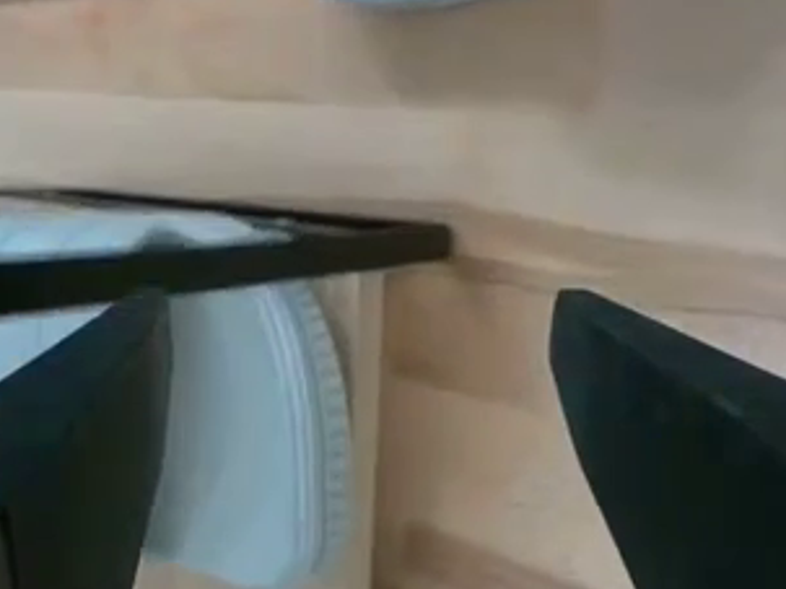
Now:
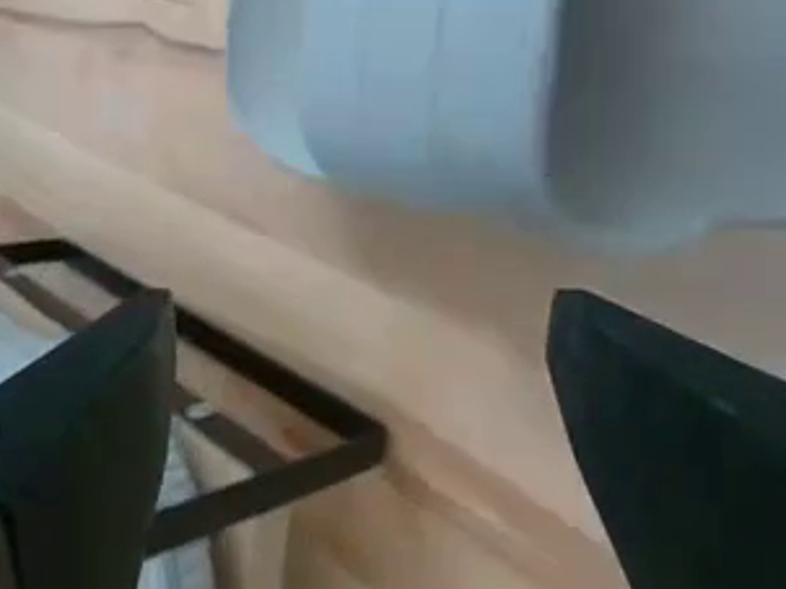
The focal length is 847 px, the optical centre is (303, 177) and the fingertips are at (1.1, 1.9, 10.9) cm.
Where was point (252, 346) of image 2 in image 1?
[298, 208]
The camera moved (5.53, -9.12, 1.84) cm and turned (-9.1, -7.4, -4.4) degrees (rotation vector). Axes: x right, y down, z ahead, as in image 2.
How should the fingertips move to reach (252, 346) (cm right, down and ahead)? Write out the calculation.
Match in image 1: (298, 208)
Lens distortion: small
Without the rotation = (298, 208) rotated by (9.1, 7.4, 4.4) degrees = (411, 76)
Parallax in y = 76 - 346 = -270 px
Pixels from centre = 76 - 177 = -101 px
Depth = (focal length * move down - pixels from centre * move ahead) / parallax = (847 * (-9.12) - (-101) * 1.84) / (-270) = (-7724.64 - (-185.84)) / (-270) = -7538.8 / (-270) = 27.9 cm
Right of the camera = (x - centre x) * depth / focal length = (252 - 303) * 27.9 / 847 = -1.7 cm
Down from the camera = (y - centre y) * depth / focal length = (346 - 177) * 27.9 / 847 = 5.6 cm
Offset = (right, down, depth) - fingertips = (-1.7, 5.6, 27.9) - (1.1, 1.9, 10.9) = (-2.8, 3.7, 17.0) cm
Would the fingertips close on that exact spot? no
